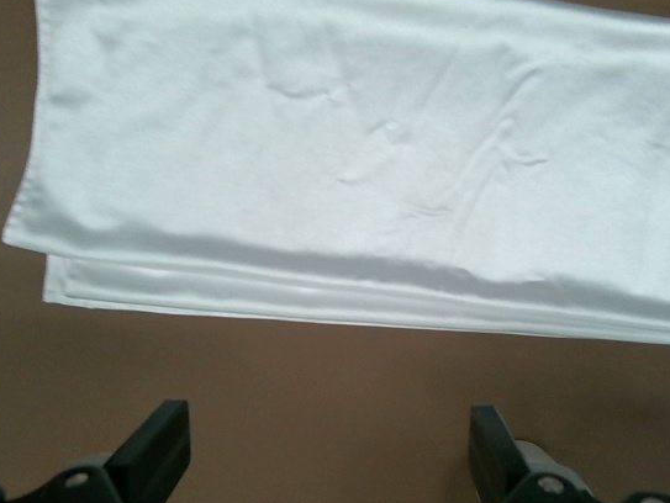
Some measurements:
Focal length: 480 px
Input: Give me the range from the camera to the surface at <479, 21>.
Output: 490 millimetres
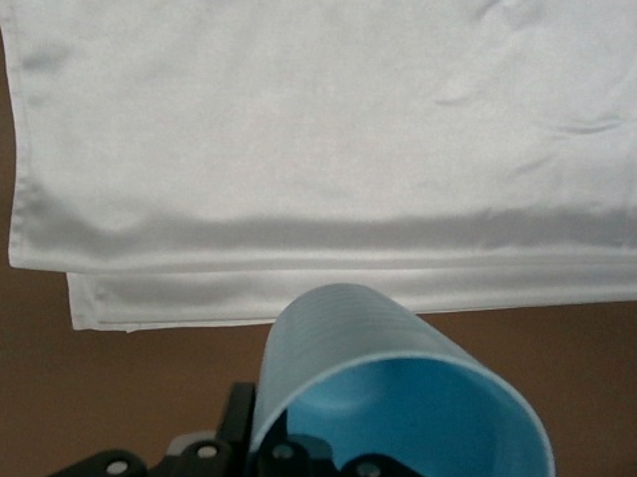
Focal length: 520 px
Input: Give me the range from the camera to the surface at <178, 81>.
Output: 359 millimetres
